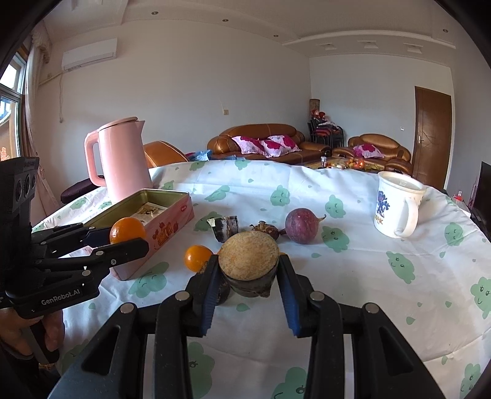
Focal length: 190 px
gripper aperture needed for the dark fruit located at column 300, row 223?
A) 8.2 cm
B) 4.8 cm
B
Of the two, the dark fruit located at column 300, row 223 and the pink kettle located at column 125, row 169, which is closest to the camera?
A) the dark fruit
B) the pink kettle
A
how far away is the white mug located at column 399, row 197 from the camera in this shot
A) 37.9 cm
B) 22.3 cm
B
